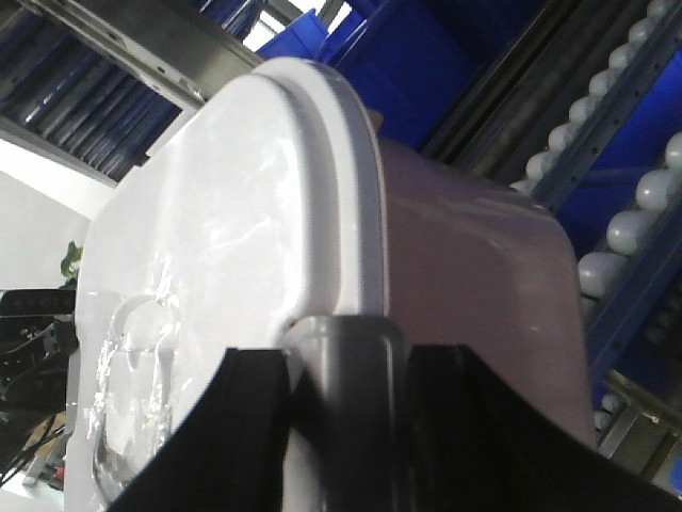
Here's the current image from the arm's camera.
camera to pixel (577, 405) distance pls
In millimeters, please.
171 millimeters from the camera.

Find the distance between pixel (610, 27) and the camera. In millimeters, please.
It's about 585 millimeters away.

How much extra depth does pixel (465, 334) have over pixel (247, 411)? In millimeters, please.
Close to 71 millimeters.

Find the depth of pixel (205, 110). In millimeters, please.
Approximately 188 millimeters.

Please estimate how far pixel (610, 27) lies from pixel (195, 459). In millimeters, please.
They're about 655 millimeters apart.

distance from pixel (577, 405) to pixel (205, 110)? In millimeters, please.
Roughly 159 millimeters in a straight line.

